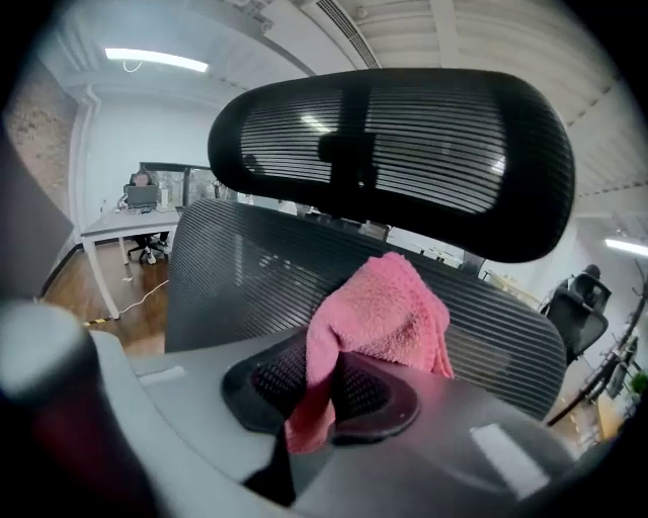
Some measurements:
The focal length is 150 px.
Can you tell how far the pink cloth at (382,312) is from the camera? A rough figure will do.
9 centimetres

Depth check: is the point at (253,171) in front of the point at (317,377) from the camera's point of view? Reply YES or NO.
NO

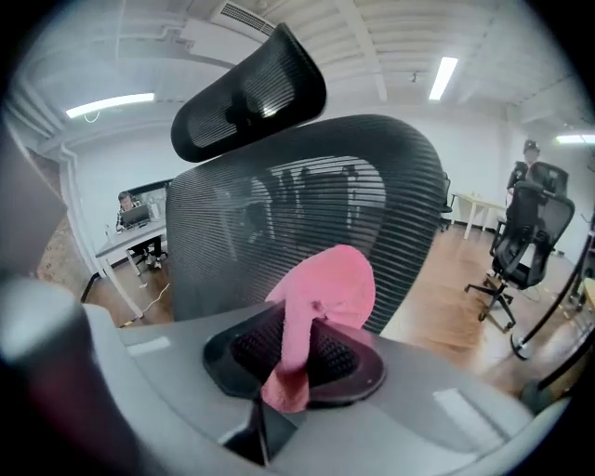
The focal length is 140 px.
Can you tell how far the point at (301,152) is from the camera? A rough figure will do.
13 centimetres

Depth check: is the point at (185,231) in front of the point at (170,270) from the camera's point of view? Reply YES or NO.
YES

